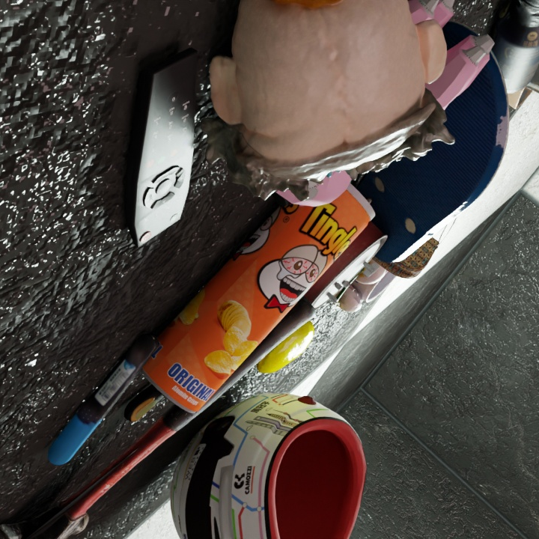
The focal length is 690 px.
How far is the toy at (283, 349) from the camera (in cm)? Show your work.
Edge pixels: (259, 372), (314, 326)
Actual span parallel to the image plane ≈ 9.2 cm
Span in the image = √((314 − 259)² + (372 − 326)²) = 72 px
Depth = focal length × actual span / span in the image = 690 × 9.2 / 72 = 88.2 cm
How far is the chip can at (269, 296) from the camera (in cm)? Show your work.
Edge pixels: (348, 188), (160, 393)
Actual span parallel to the image plane ≈ 22.0 cm
Span in the image = √((348 − 160)² + (393 − 188)²) = 278 px
Depth = focal length × actual span / span in the image = 690 × 22.0 / 278 = 54.6 cm
